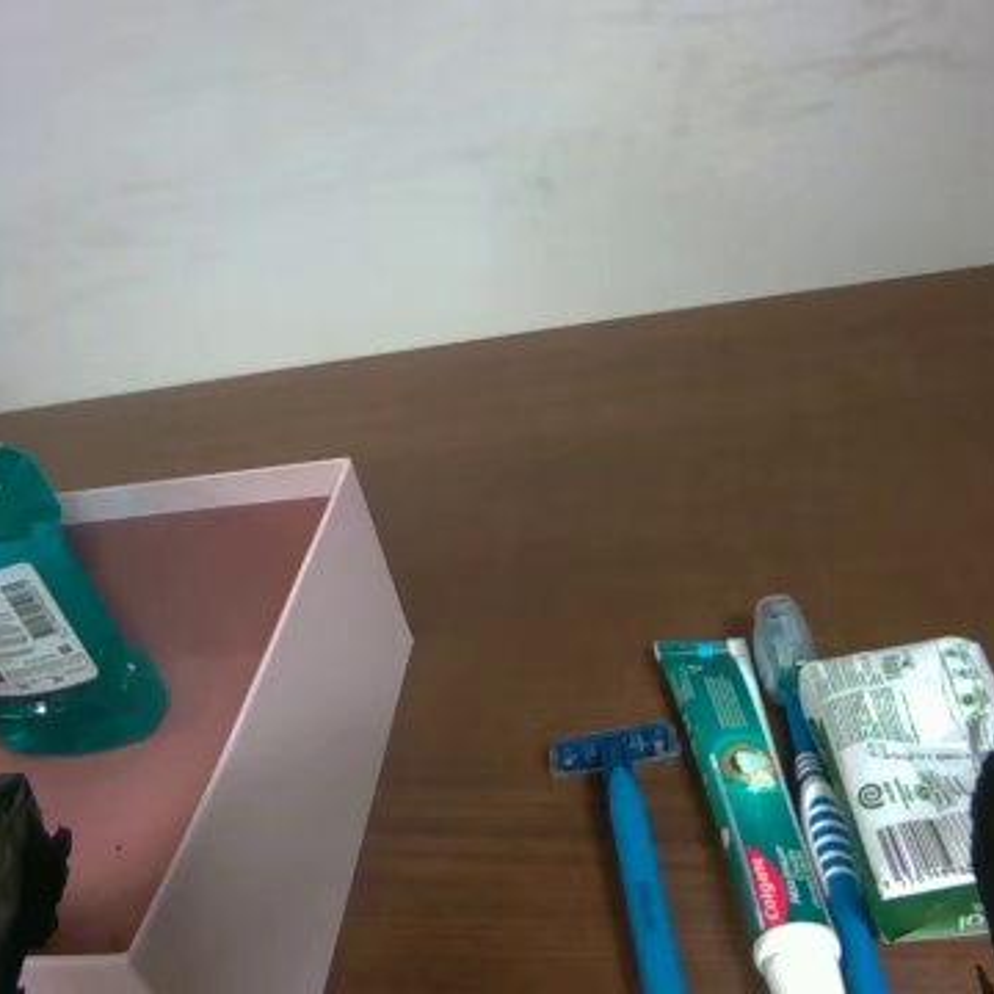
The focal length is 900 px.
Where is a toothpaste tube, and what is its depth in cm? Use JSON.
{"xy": [796, 951], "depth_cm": 21.9}
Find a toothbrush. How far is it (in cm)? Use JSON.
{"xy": [785, 636], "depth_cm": 30.7}
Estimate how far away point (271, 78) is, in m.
0.56
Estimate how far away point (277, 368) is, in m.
0.67
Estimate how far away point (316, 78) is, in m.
0.55
